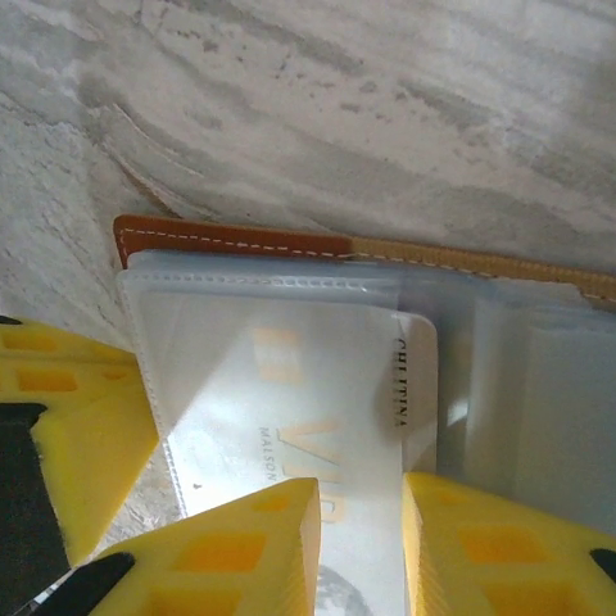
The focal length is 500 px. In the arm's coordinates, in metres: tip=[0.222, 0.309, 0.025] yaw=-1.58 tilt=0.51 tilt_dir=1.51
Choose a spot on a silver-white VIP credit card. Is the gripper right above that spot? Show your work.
Silver-white VIP credit card: at (272, 390)
Spot straight below the gripper: (385, 466)
Gap right in the image ~ -0.025 m
Gap up in the image ~ 0.012 m
Image right, in the arm's axes = (cos(yaw), sin(yaw)) = (cos(-1.58), sin(-1.58)) = (-0.009, -1.000)
Image up, in the arm's axes = (-sin(yaw), cos(yaw)) = (1.000, -0.009)
Move = gap right * image right + gap up * image up = -0.025 * (-0.009, -1.000) + 0.012 * (1.000, -0.009) = (0.012, 0.025) m
New position = tip + move = (0.222, 0.309) + (0.012, 0.025) = (0.234, 0.334) m
Distance to move = sqrt(0.012**2 + 0.025**2) = 0.028 m
Lined up (within 0.02 m)? 0.028 >= 0.02, so no
